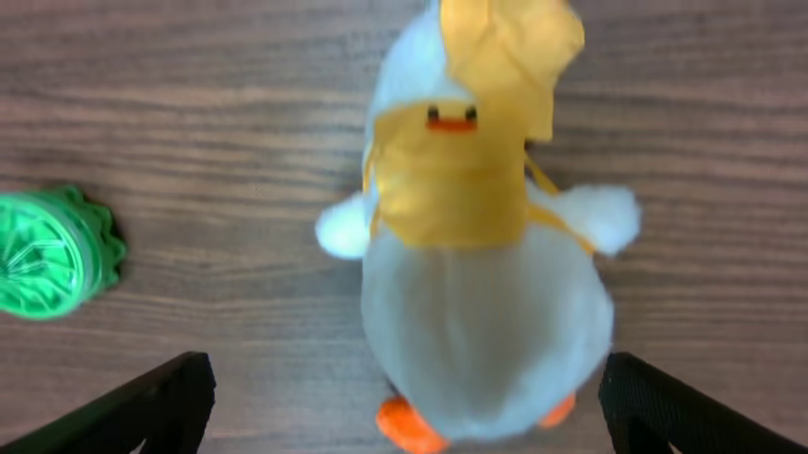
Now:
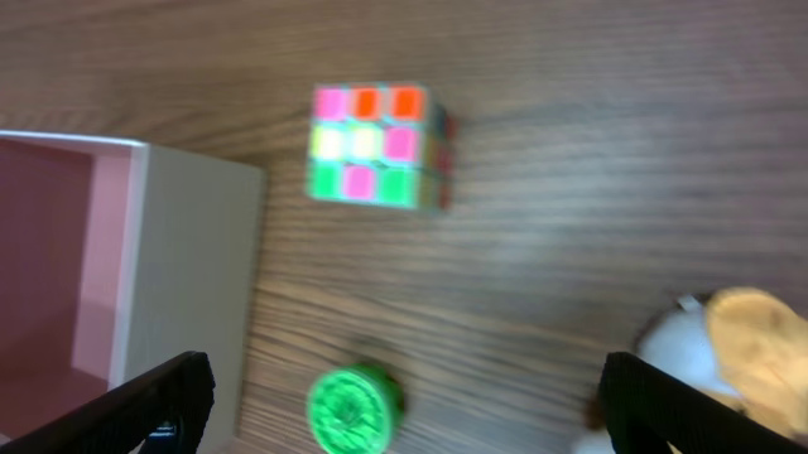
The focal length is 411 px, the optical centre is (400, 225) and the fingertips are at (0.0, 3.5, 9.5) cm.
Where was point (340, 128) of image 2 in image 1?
out of view
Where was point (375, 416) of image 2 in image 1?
[57, 247]
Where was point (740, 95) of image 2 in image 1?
out of view
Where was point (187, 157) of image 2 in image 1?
out of view
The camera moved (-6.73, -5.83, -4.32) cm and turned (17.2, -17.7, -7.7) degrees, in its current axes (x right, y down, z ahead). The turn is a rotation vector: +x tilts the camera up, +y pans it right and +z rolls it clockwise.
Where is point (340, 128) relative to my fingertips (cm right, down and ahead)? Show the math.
Match in image 1: out of view, so can't triangulate
Depth by eye ≈ 19.8 cm
Right of the camera = (x - centre x) · depth / focal length = (340 - 400) · 19.8 / 411 = -2.9 cm
Down from the camera = (y - centre y) · depth / focal length = (128 - 225) · 19.8 / 411 = -4.7 cm
From the fingertips = (right, down, depth) - fingertips = (-2.9, -4.7, 19.8) - (0.0, 3.5, 9.5) = (-2.9, -8.2, 10.3) cm
If I closed now, would that point be between the fingertips? no
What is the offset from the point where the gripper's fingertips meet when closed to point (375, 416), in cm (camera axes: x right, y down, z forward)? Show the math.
Match in image 1: (57, 247)
Lens distortion: small
With the camera's turn undone = (57, 247) rotated by (-17.2, 17.7, 7.7) degrees = (216, 328)
Disparity in x = 216 - 375 = -159 px
Pixels from centre = 216 - 400 = -184 px
Depth = (focal length · move right - pixels from centre · move ahead) / disparity = (411 · (-6.73) - (-184) · (-4.32)) / (-159) = (-2766.03 - 794.88) / (-159) = -3560.91 / (-159) = 22.4 cm
Right of the camera = (x - centre x) · depth / focal length = (375 - 400) · 22.4 / 411 = -1.4 cm
Down from the camera = (y - centre y) · depth / focal length = (416 - 225) · 22.4 / 411 = 10.4 cm
From the fingertips = (right, down, depth) - fingertips = (-1.4, 10.4, 22.4) - (0.0, 3.5, 9.5) = (-1.4, 6.9, 12.9) cm
If I closed now, would that point be between the fingertips? no
